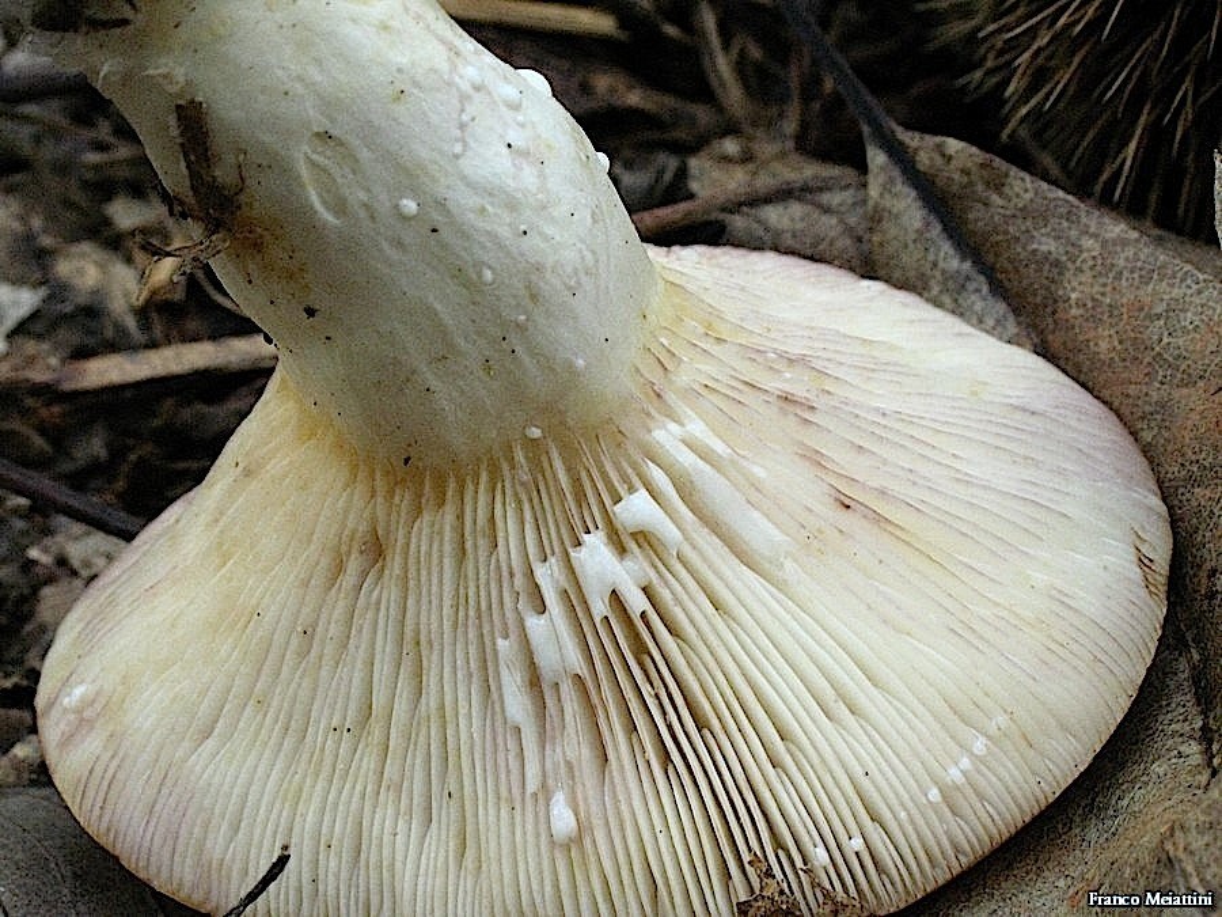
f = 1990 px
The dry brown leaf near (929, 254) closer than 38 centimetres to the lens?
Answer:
yes
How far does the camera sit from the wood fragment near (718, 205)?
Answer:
16.7 centimetres
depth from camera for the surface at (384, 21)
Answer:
11.7 centimetres
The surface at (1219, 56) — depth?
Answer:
14.9 centimetres
